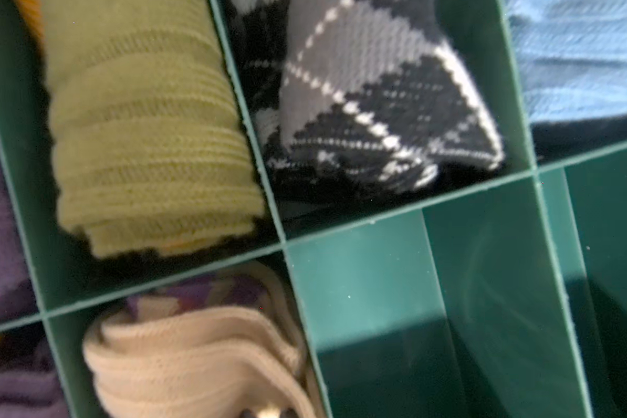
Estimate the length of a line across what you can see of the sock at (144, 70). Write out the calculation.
True size ≈ 3.7 cm
Endpoints: (50, 93), (220, 53)
Apparent size = sqrt((220 - 50)^2 + (93 - 53)^2) = 175 px
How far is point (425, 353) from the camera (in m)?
0.15
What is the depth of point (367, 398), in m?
0.15
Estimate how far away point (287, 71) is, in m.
0.08
